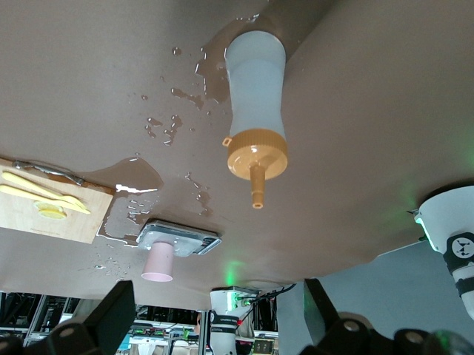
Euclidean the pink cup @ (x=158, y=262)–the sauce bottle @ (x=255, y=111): 22.0 in.
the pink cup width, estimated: 2.5 in.
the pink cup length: 3.8 in.
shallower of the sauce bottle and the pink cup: The sauce bottle.
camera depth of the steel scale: 28.7 in.
